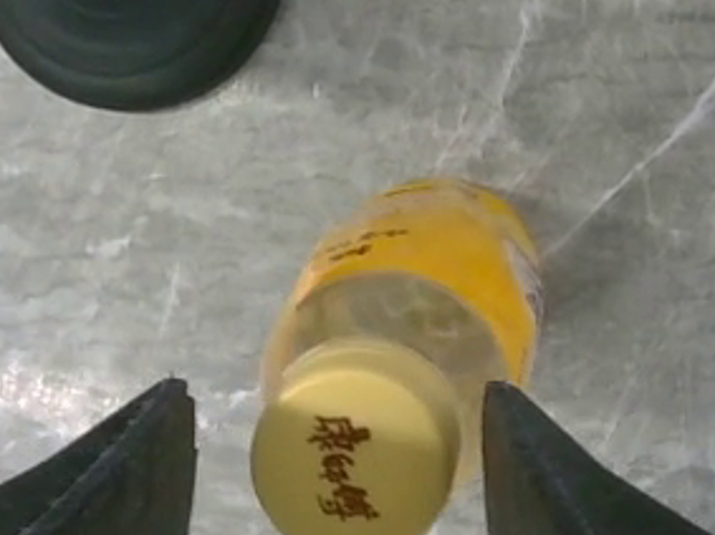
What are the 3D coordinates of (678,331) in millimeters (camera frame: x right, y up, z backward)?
(112, -23, -345)

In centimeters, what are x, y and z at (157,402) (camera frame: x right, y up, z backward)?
(-2.6, -1.8, -13.0)

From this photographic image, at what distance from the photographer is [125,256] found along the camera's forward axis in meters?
0.371

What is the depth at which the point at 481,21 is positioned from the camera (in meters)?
0.342

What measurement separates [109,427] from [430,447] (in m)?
0.045

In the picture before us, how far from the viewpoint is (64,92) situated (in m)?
0.357

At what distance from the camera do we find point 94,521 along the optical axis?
94 mm

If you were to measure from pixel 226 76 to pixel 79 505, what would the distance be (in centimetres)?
27.4

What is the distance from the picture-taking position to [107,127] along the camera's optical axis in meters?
0.366

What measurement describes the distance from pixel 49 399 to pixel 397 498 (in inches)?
10.77

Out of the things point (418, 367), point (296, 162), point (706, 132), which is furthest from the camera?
point (296, 162)

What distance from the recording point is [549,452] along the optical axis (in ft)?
0.355

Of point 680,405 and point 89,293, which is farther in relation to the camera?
point 89,293

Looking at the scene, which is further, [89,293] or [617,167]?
[89,293]

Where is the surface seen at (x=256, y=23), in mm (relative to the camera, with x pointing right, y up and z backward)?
(-35, 84, -343)

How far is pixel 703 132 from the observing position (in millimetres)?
336

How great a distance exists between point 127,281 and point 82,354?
34 mm

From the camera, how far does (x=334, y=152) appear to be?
13.97 inches

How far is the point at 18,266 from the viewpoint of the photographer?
37.8 centimetres

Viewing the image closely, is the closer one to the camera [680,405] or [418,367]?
[418,367]

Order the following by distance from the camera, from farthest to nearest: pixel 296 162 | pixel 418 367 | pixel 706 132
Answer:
pixel 296 162 → pixel 706 132 → pixel 418 367

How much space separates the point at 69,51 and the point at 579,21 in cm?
17.7

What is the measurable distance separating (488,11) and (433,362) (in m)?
0.210
